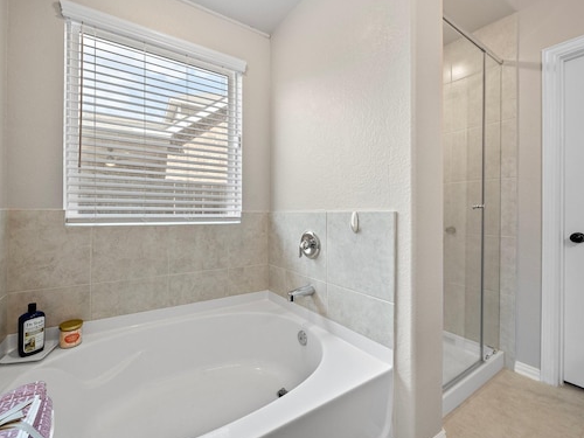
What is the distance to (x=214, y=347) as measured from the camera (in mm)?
1540

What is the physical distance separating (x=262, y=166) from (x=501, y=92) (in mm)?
1679

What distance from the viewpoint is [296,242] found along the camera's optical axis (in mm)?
1632

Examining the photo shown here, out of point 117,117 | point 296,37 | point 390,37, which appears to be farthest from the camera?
point 296,37

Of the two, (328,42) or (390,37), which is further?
(328,42)

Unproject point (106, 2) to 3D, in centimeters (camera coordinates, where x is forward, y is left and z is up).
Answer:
(126, 96, 112)

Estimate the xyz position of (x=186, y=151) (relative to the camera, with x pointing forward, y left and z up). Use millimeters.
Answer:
(1560, 650, 413)

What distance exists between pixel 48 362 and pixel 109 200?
741 millimetres

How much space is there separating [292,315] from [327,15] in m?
1.67

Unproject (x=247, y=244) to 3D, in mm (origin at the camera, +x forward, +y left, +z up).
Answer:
(1776, 312, -168)

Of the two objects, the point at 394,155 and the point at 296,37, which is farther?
the point at 296,37

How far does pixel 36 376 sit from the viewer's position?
998mm

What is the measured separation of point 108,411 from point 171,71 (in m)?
1.77

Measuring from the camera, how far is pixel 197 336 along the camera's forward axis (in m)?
1.50

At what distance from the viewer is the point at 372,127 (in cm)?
121

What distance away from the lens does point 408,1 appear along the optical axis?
3.47ft

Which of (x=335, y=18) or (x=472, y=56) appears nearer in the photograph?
(x=335, y=18)

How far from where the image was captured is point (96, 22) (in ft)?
4.02

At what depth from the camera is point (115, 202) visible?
1355mm

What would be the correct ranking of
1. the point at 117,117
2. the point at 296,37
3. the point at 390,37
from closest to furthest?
the point at 390,37 → the point at 117,117 → the point at 296,37

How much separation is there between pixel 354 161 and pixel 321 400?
3.16 feet

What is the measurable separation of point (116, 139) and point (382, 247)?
1414 millimetres

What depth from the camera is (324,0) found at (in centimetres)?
142
